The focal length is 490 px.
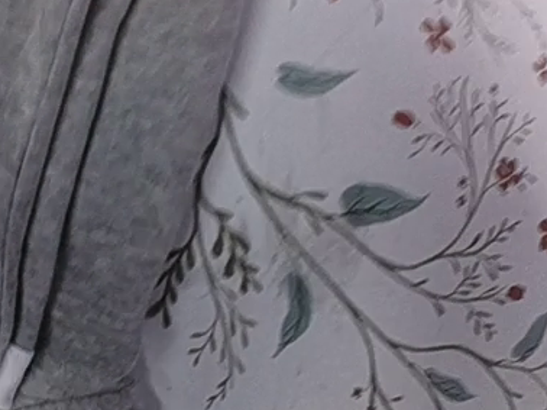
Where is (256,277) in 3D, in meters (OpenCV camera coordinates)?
(-0.005, 0.022, 0.149)

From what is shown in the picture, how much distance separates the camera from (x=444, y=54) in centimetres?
16.5

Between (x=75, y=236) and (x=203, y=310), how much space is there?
0.149ft

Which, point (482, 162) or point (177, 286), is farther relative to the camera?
point (482, 162)

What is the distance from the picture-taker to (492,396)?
0.176m

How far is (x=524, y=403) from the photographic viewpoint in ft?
0.595

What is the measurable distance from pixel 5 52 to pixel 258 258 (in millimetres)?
95

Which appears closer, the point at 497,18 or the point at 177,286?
the point at 177,286

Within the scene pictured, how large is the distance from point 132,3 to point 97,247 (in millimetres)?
66

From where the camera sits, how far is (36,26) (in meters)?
0.114

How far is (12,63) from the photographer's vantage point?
114 mm

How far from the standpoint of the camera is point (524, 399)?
18.1 centimetres

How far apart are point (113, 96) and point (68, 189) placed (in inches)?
1.02

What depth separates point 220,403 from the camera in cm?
14.7

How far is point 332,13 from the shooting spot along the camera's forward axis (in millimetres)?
153

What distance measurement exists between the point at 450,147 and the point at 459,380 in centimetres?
8.7

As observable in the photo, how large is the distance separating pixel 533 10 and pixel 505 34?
23 millimetres

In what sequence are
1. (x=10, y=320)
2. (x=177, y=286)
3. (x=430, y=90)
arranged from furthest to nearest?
1. (x=430, y=90)
2. (x=177, y=286)
3. (x=10, y=320)

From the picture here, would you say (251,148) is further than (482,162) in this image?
No

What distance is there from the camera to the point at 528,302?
0.179 metres

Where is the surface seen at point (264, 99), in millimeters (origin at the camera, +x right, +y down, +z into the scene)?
(-3, -32, 148)

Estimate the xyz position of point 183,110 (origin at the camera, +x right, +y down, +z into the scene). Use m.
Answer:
(-0.023, -0.024, 0.125)

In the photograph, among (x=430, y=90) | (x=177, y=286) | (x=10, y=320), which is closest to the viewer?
(x=10, y=320)
